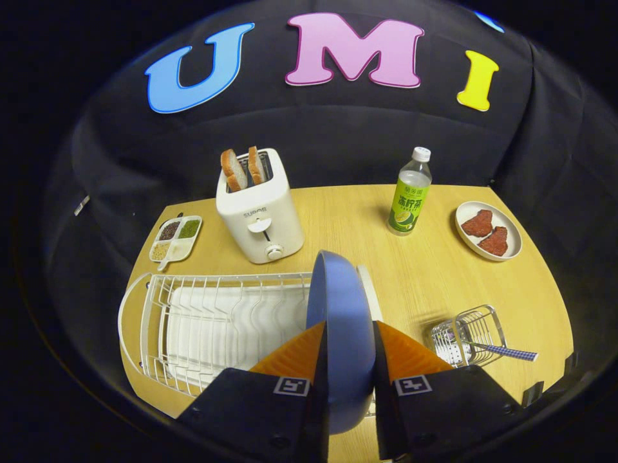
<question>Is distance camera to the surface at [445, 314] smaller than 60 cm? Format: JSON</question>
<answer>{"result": true}</answer>
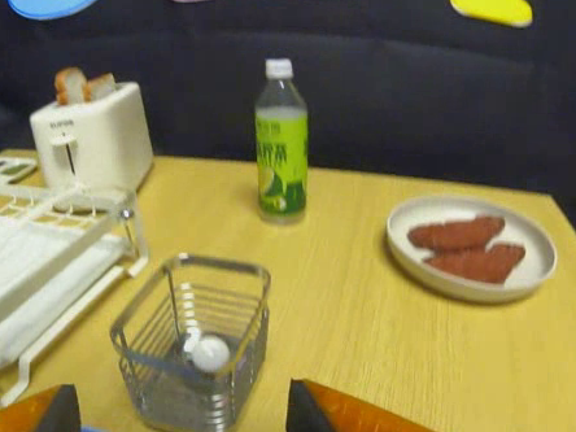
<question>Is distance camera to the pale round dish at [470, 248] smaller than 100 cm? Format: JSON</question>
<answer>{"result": true}</answer>
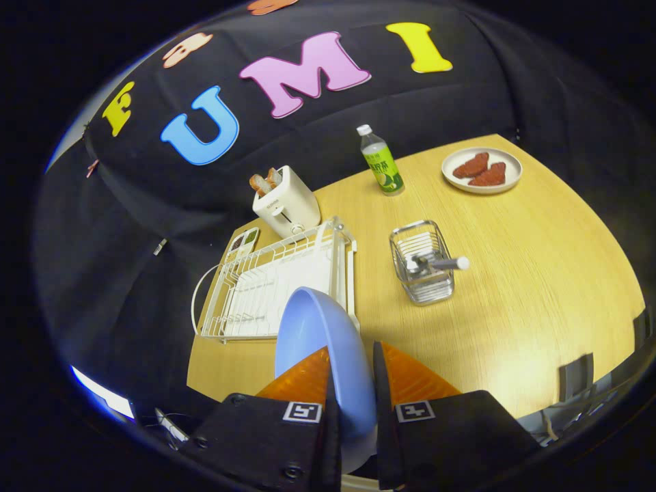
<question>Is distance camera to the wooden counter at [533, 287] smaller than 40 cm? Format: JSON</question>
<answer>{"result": true}</answer>
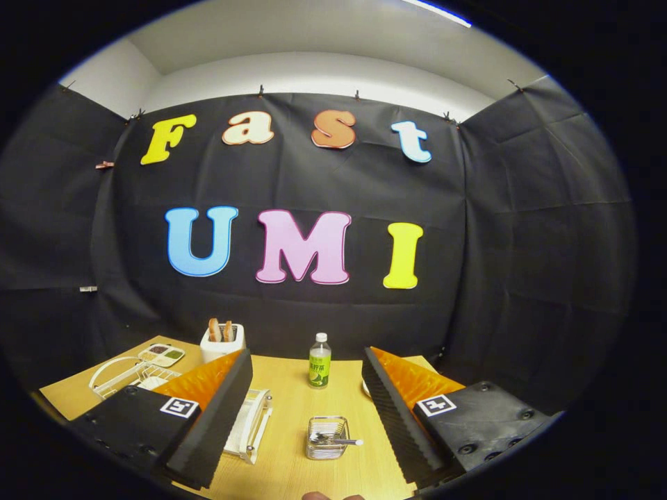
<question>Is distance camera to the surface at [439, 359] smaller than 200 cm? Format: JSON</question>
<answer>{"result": true}</answer>
